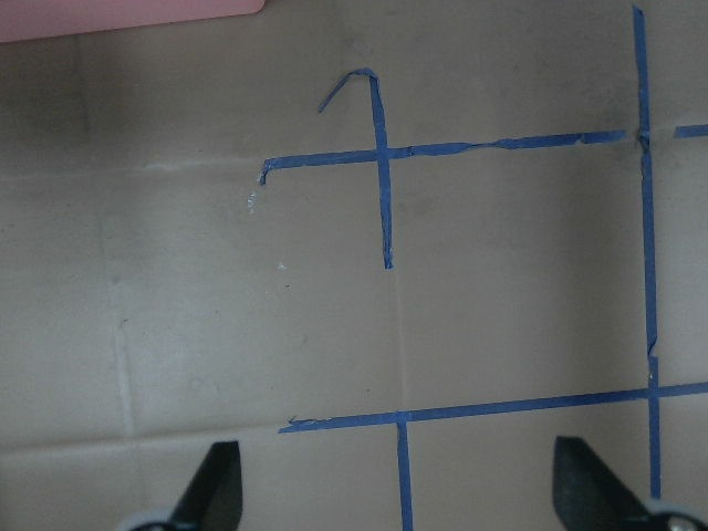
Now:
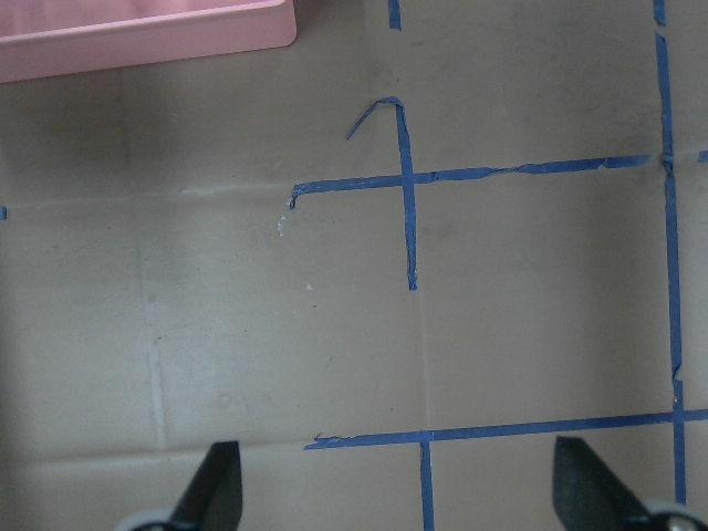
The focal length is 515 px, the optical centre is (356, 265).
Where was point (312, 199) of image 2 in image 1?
[283, 175]
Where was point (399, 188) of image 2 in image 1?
[374, 163]
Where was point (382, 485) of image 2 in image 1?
[358, 467]
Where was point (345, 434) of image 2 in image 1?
[320, 416]
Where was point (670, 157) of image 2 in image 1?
[647, 133]
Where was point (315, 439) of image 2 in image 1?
[290, 422]
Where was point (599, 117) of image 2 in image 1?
[576, 91]
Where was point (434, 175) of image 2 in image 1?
[409, 150]
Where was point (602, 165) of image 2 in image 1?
[579, 140]
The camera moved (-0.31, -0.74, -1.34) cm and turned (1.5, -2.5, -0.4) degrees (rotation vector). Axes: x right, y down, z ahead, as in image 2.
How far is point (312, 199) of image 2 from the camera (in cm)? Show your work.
Same point in image 1: (283, 175)
Lens distortion: small
Without the rotation = (283, 175) rotated by (-1.5, 2.5, 0.4) degrees = (307, 189)
Shift in y = 189 - 199 = -10 px
Pixels from centre = 189 - 265 = -76 px
Depth = (focal length * move down - pixels from centre * move ahead) / shift = (515 * (-0.74) - (-76) * (-1.34)) / (-10) = (-381.1 - 101.84) / (-10) = -482.94 / (-10) = 48.3 cm
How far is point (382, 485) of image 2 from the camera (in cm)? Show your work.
Same point in image 1: (358, 467)
Lens distortion: small
Without the rotation = (358, 467) rotated by (-1.5, 2.5, 0.4) degrees = (379, 483)
Shift in x = 379 - 382 = -3 px, too small to triangulate
Estimated depth ≈ 49.0 cm
